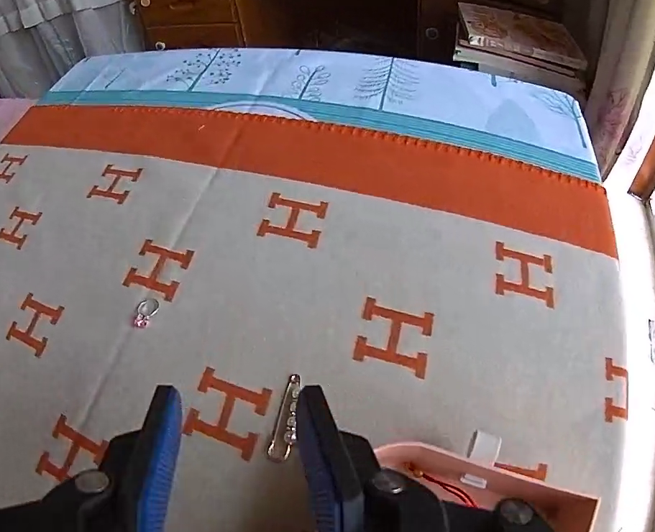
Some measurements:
Question: Depth estimate for the spot at pixel (280, 1), please. Reply in plain English.
Answer: In camera coordinates, the spot at pixel (280, 1) has a depth of 115.4 centimeters.

Question: Which lies at the greater depth: the spot at pixel (508, 37) or the spot at pixel (200, 415)? Reply in plain English.
Answer: Seen from the camera, of the spot at pixel (508, 37) and the spot at pixel (200, 415) the further one is the spot at pixel (508, 37).

Question: I need to know which of the spot at pixel (19, 451) and the spot at pixel (150, 266) is farther from the camera. Reply in plain English.
Answer: Of the spot at pixel (19, 451) and the spot at pixel (150, 266), the one farther from the camera is the spot at pixel (150, 266).

Question: Tell me which of the spot at pixel (593, 244) and the spot at pixel (277, 417) sits nearer to the lens. Reply in plain English.
Answer: Of the spot at pixel (593, 244) and the spot at pixel (277, 417), the one in front from the camera's view is the spot at pixel (277, 417).

